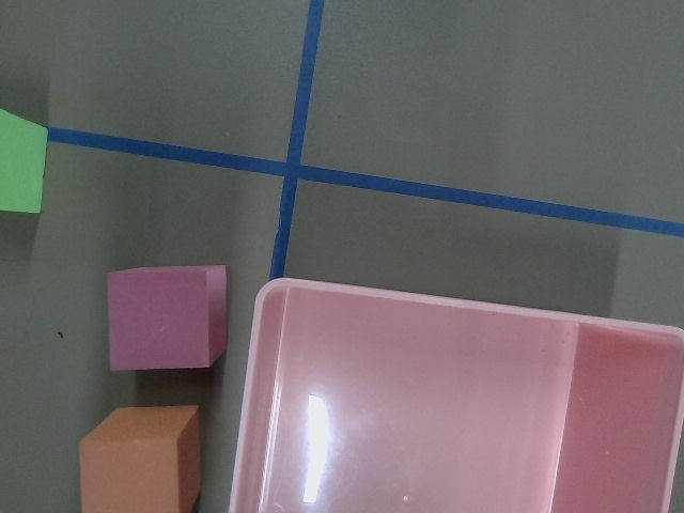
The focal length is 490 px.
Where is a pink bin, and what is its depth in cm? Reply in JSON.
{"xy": [392, 401], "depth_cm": 37.4}
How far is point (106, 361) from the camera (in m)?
0.363
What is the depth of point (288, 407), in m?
0.371
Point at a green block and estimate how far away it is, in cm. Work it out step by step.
Pixel: (22, 138)
Opposite edges: (23, 120), (23, 211)
Size in the image = 211 - 120 = 91 px
True size ~ 6.0 cm
Distance from the camera = focal length * true size / size in the image = 490 * 6.0 / 91 = 32.3 cm
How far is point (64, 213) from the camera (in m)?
0.356
